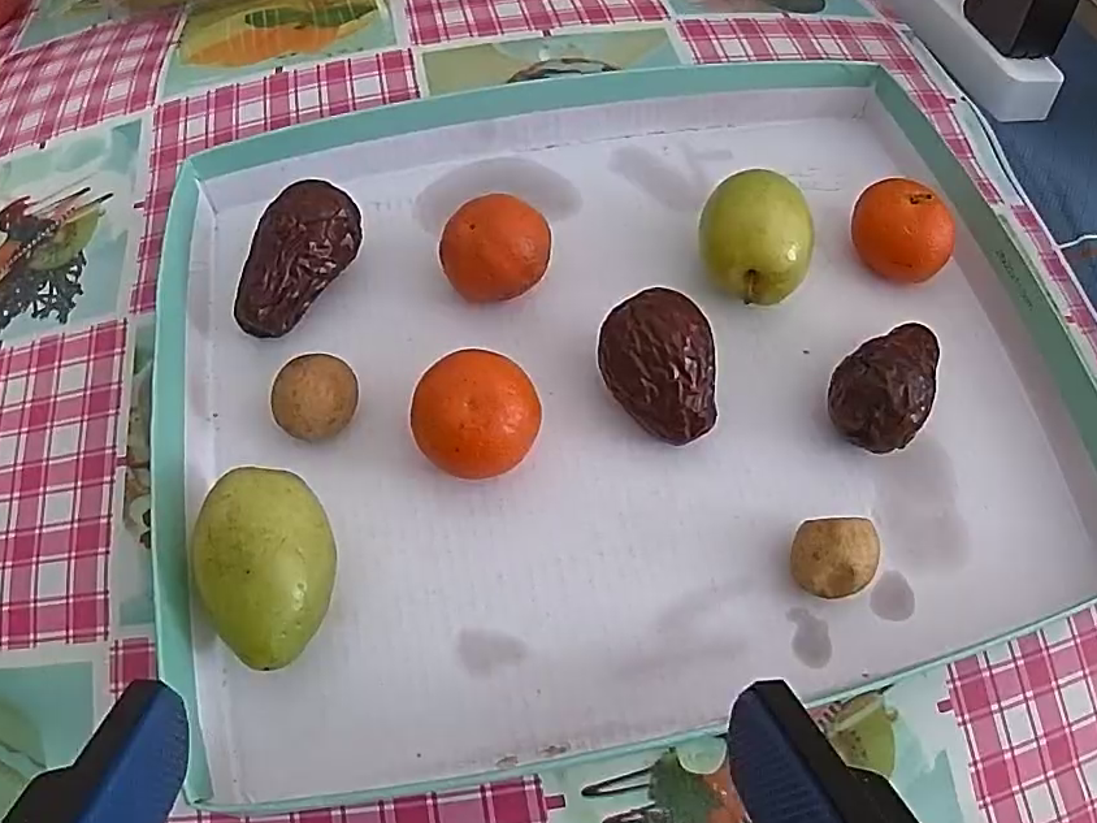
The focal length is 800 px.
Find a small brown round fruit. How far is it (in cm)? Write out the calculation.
Position in the image: (315, 390)
Edges: (271, 397), (358, 397)
Span in pixels = 358 − 271 = 87 px
Actual span ≈ 2.6 cm
Depth = focal length × actual span / span in pixels = 800 × 2.6 / 87 = 23.9 cm
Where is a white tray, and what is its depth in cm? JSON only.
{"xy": [597, 596], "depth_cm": 21.8}
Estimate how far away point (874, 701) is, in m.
0.199
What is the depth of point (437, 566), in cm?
22.6
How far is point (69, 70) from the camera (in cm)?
36.2
